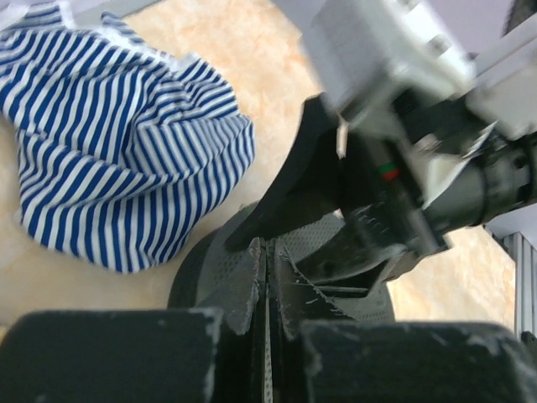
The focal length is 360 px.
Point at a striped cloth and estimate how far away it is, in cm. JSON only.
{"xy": [135, 130], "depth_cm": 30.1}
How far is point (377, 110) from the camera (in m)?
0.104
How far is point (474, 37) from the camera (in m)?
0.543
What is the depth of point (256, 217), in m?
0.215
